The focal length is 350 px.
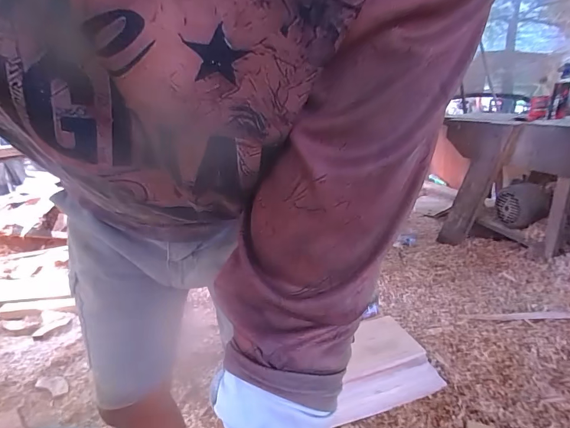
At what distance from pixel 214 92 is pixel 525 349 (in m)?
1.447

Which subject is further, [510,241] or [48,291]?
[48,291]

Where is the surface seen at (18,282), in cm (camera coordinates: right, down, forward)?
(-167.9, 43.6, 209.8)

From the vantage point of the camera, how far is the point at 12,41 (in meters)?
0.158

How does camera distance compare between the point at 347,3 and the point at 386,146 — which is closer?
the point at 347,3

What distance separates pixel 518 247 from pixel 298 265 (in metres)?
1.819

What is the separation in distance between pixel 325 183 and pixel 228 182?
5.6cm

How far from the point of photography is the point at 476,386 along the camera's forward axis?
1.097 meters

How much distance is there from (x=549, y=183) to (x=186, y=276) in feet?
5.524

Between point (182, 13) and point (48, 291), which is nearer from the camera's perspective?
point (182, 13)

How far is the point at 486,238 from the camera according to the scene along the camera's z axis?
182.2cm

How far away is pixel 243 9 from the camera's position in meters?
0.157

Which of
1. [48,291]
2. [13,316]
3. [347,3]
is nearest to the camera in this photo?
[347,3]

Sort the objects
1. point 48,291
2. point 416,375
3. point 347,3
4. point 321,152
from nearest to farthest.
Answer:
point 347,3
point 321,152
point 416,375
point 48,291

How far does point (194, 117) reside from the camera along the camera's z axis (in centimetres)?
17.4

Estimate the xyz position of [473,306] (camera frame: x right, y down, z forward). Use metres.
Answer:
(0.780, 0.389, 1.466)

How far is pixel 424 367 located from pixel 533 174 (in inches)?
43.51

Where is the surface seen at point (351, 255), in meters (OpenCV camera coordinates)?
(0.040, 0.026, 0.212)

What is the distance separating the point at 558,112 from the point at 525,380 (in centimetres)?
107.7

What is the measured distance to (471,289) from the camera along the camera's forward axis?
1.559 m

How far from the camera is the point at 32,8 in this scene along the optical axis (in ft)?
0.516

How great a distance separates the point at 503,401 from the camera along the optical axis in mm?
1042

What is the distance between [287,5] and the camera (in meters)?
0.160
